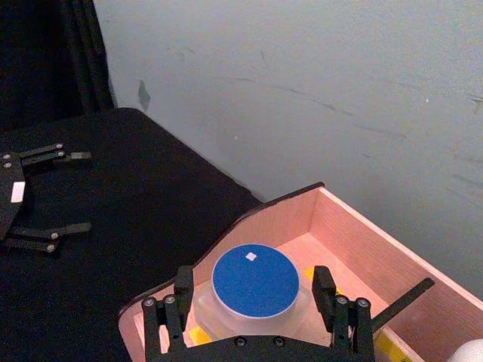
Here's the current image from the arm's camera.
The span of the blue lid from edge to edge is 2.0 in.
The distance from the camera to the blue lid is 6.8 in.
